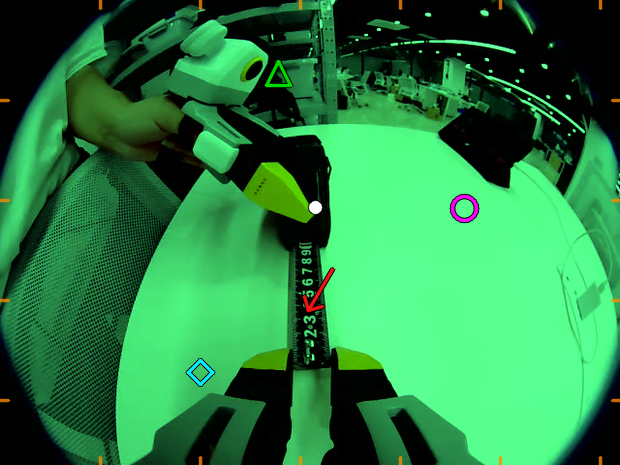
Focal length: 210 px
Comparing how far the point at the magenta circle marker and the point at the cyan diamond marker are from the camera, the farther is the point at the magenta circle marker.
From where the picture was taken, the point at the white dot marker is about 0.173 m away.
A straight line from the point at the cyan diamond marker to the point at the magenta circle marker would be 0.345 m long.
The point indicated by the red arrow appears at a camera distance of 0.129 m.
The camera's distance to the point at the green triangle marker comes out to 0.829 m.
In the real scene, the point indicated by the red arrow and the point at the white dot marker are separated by 0.087 m, point to point.
